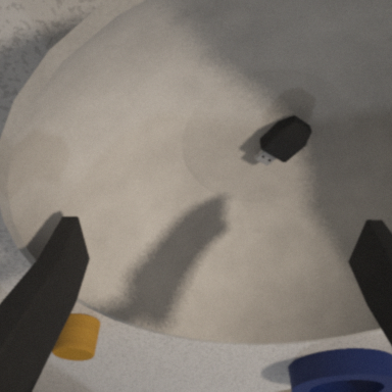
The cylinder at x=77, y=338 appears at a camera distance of 0.28 m.
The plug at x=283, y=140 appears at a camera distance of 0.14 m.
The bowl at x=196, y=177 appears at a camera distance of 0.17 m.
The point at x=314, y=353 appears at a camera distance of 0.36 m.
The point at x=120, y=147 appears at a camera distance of 0.14 m.
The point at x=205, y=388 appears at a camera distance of 0.47 m.
